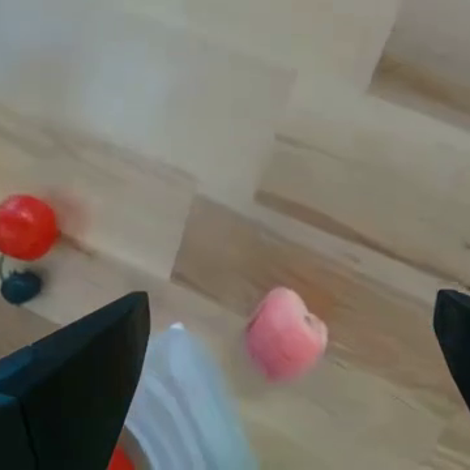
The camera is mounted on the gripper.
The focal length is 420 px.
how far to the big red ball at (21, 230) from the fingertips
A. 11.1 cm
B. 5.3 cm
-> A
